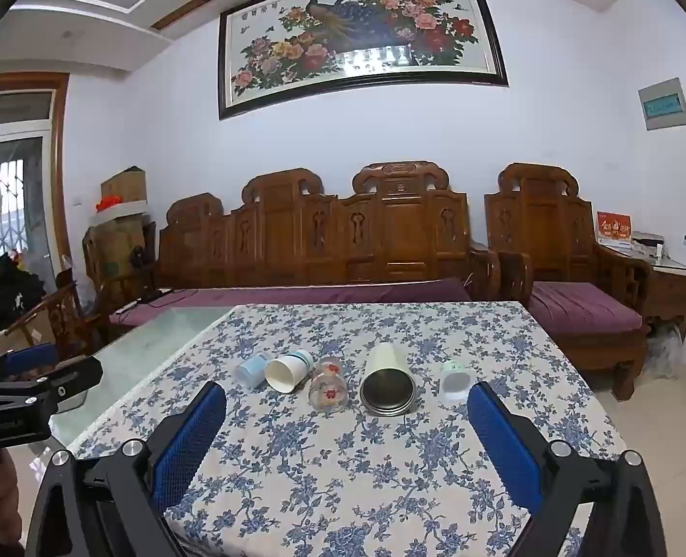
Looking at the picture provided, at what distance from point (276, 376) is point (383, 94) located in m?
1.602

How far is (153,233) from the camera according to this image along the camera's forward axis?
2035 millimetres

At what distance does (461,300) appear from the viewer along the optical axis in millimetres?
1235

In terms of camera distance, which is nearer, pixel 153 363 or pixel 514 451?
pixel 514 451

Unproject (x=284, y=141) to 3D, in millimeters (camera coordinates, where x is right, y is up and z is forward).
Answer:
(-354, 847, 1668)

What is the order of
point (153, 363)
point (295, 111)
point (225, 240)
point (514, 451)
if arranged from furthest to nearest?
point (225, 240) → point (295, 111) → point (153, 363) → point (514, 451)

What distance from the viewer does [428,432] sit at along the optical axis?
0.397m

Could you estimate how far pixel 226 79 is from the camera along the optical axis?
161.0 centimetres

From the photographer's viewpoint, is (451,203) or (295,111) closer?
(451,203)

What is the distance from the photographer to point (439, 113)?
1.428 metres

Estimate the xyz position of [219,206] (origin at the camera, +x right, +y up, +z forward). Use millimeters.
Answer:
(-825, 498, 1844)

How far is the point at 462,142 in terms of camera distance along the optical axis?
1437 millimetres

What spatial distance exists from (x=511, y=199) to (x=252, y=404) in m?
1.562

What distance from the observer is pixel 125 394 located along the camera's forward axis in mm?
520

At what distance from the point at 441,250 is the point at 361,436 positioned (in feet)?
4.171

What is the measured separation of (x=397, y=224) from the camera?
5.149 feet

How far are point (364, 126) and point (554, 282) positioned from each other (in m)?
1.350

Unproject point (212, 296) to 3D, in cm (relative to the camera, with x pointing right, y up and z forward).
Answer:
(-76.4, -9.8, 163.2)

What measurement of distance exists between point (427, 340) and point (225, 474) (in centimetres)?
53.3

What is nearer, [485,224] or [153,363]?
[153,363]

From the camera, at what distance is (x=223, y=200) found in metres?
1.853

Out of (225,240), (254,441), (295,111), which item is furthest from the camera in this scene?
(225,240)

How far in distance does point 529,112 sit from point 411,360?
162.8 centimetres
